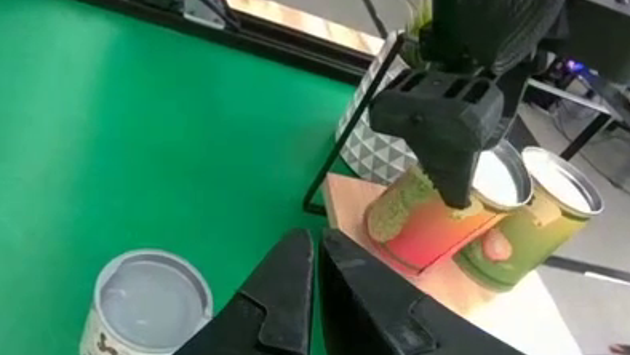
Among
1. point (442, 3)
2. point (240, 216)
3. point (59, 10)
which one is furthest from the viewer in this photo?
point (59, 10)

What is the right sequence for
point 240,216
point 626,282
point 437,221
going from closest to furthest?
1. point 437,221
2. point 240,216
3. point 626,282

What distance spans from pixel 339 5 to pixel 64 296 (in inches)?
123.14

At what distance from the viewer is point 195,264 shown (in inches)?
14.60

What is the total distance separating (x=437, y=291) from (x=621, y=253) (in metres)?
2.456

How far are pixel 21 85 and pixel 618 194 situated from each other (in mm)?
3208

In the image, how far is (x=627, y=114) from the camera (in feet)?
11.898

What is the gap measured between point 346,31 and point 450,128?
559mm

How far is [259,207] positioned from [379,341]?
1.242 ft

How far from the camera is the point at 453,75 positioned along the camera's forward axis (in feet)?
0.855

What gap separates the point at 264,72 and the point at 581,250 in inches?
84.06

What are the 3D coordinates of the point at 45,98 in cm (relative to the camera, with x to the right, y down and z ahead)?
(-22.7, -6.7, 42.3)

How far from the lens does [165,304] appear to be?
0.929 ft

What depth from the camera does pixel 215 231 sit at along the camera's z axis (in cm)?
40.2

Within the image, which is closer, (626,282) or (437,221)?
(437,221)

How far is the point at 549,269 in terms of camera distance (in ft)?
6.885

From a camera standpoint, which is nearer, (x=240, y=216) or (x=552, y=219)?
(x=552, y=219)

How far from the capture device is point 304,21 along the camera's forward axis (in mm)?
722

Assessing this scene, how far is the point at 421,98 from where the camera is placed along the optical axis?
247mm

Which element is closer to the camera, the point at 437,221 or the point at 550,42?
the point at 550,42

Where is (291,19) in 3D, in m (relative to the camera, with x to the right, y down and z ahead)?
(-0.032, -0.213, 0.707)

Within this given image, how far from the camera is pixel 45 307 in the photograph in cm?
29.8

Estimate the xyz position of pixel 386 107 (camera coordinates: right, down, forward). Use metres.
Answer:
(0.033, -0.033, 0.254)
